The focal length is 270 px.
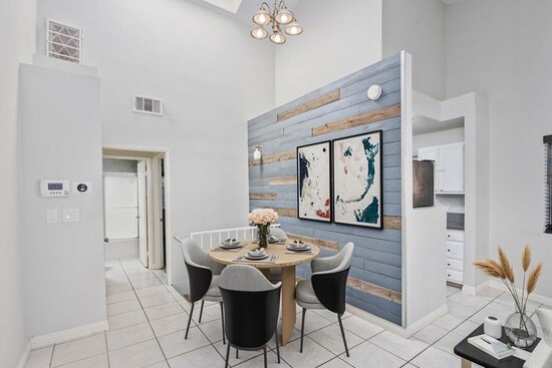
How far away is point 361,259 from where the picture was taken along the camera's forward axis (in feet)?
10.1

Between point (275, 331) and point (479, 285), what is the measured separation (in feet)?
11.5

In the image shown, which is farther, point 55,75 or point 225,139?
point 225,139

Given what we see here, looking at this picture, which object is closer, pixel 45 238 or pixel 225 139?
pixel 45 238

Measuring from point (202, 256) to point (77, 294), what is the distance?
1.30 metres

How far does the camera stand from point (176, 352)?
2.40 m

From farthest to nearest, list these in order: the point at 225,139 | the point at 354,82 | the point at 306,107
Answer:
1. the point at 225,139
2. the point at 306,107
3. the point at 354,82

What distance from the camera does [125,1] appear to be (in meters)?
4.15

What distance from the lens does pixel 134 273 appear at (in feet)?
15.8

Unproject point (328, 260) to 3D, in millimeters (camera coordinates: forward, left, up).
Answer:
(2789, -551, -808)

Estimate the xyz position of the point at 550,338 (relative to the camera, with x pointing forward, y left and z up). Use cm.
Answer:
(139, -144, -81)

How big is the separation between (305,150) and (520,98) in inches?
120

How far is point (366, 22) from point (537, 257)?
3.93 metres

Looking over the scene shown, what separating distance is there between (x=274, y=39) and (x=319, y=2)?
180cm

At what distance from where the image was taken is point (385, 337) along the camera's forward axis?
2643 mm

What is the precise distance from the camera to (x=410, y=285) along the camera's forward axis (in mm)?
2703

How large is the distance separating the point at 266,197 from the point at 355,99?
231cm

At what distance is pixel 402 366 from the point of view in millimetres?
2195

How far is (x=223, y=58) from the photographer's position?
16.5 ft

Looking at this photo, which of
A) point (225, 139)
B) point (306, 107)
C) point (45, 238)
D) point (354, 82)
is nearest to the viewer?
point (45, 238)

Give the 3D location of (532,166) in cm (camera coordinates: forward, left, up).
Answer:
(366, -345, 22)

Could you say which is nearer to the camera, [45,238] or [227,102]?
[45,238]

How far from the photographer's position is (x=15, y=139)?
7.60 ft
